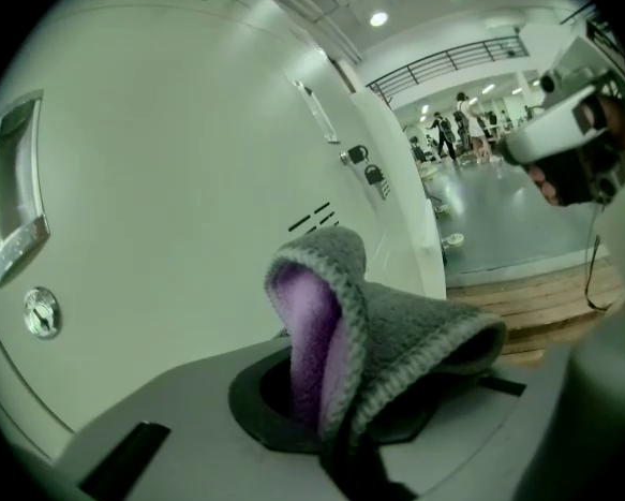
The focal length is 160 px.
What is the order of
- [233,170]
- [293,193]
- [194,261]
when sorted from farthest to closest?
1. [293,193]
2. [233,170]
3. [194,261]

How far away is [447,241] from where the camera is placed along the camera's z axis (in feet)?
3.118

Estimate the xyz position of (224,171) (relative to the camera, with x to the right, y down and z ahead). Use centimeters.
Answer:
(-5.4, -4.8, 8.8)

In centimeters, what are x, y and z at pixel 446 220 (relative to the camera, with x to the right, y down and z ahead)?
(133.9, -31.4, 131.0)

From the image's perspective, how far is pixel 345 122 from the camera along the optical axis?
25.0cm

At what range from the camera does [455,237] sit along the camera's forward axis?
92.7cm

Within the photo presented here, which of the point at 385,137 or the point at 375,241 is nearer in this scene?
the point at 375,241

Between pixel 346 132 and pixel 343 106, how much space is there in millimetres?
98

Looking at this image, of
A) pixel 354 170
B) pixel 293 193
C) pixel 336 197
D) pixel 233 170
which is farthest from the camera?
pixel 354 170

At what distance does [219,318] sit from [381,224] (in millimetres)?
267

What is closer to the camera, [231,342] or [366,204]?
[231,342]

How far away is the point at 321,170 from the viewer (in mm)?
162

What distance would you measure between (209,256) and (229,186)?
4.4 centimetres

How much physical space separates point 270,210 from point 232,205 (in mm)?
27

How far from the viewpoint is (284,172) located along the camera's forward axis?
0.124m

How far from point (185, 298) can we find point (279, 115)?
0.549 feet

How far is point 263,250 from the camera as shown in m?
0.100

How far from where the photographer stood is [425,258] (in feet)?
1.509

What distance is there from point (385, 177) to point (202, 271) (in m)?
0.419

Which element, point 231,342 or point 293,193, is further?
point 293,193

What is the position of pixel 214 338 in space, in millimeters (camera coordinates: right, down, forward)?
(-50, 44, 69)

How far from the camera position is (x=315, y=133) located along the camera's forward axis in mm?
168

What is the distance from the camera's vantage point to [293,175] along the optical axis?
0.130 meters
